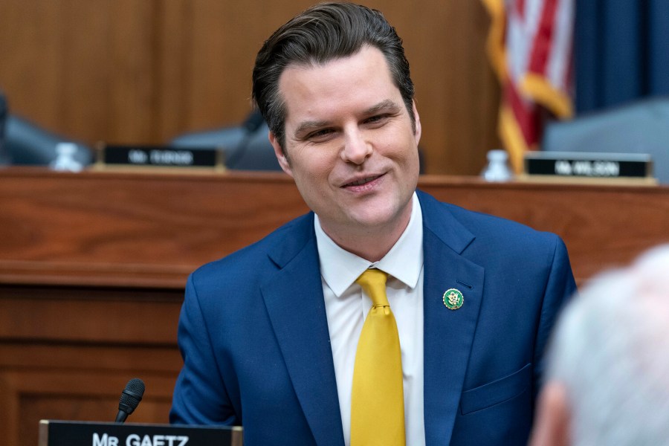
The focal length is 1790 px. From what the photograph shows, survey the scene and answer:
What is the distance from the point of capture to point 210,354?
3.47m

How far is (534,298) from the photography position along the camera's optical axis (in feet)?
11.0

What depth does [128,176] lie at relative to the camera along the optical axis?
5125 mm

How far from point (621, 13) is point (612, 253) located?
11.4ft

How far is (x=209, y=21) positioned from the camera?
934cm

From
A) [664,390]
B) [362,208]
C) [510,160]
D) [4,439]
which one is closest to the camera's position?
[664,390]

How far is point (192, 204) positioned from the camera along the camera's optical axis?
200 inches

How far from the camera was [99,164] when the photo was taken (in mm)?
5379

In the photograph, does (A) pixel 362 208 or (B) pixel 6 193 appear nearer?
(A) pixel 362 208

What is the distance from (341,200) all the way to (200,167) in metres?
2.06

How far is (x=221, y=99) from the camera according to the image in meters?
9.42

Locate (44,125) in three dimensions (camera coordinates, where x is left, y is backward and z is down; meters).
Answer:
(1.56, -9.66, -0.53)

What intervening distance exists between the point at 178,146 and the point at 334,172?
7.76ft

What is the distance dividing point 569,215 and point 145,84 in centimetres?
502

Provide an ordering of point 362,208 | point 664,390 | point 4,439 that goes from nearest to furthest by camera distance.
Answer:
point 664,390 → point 362,208 → point 4,439

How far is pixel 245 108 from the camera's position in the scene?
30.7 feet

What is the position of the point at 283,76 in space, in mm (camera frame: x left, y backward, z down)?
(97, -3404, -280)

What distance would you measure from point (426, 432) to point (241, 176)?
2033mm

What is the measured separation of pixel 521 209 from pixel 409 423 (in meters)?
1.76

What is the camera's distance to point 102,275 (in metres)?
4.95

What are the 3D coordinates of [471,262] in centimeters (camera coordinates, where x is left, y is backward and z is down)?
(-26, -343, 7)

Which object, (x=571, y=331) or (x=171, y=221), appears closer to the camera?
(x=571, y=331)
